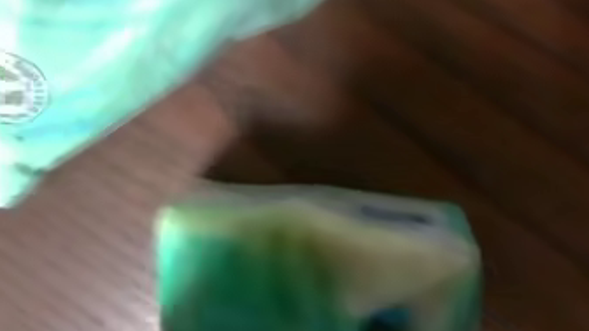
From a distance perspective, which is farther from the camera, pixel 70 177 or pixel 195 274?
pixel 70 177

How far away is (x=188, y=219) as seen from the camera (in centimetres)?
8.8

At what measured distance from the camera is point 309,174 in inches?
4.37

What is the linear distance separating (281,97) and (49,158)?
4.4 centimetres

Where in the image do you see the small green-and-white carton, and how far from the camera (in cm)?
[300, 293], 8.7 cm

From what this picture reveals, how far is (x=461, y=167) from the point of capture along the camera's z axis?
108mm

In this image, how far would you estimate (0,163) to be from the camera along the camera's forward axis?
9.6 centimetres

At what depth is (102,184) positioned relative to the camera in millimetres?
117

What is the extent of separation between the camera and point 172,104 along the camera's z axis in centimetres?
11.3

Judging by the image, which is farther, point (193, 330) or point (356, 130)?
point (356, 130)

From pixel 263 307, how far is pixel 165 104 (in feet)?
0.158

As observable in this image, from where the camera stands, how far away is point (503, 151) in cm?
10.6

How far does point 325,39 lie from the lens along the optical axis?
0.354 ft

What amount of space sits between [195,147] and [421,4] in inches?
1.99

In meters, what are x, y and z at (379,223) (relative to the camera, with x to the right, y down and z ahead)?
(0.013, 0.009, 0.092)

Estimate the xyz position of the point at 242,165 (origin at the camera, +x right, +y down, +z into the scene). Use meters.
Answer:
(-0.010, 0.000, 0.112)

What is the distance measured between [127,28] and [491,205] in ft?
0.234
